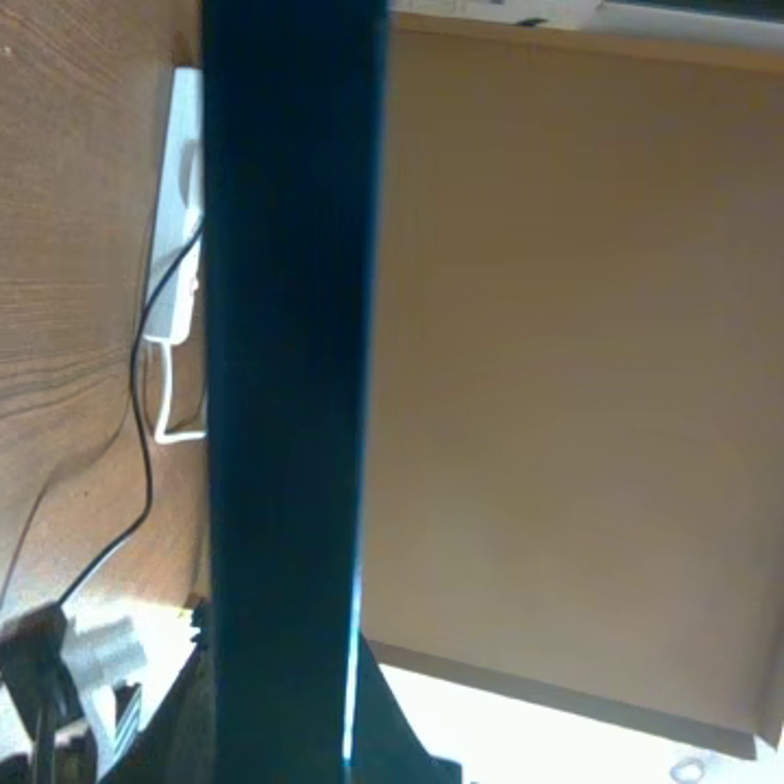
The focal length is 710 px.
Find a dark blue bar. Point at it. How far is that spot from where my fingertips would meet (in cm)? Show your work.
Where the fingertips would meet: at (290, 643), depth ≈ 9.5 cm
Dark blue bar: at (292, 53), depth ≈ 5.0 cm
Ahead = object depth - fingertip depth = 5.0 - 9.5 = -4.5 cm
Right of the fingertips ≈ 0.1 cm
Down from the fingertips ≈ -5.8 cm
Straight-line distance = sqrt(ahead^2 + right^2 + down^2) = sqrt((-4.5)^2 + 0.1^2 + (-5.8)^2) = 7.3 cm
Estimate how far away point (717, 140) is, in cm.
83.8
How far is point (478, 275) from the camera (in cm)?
89.2
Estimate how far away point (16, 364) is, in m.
0.35
